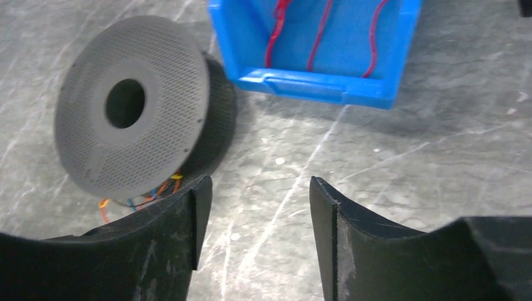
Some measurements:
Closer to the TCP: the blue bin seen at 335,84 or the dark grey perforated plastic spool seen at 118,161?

blue bin

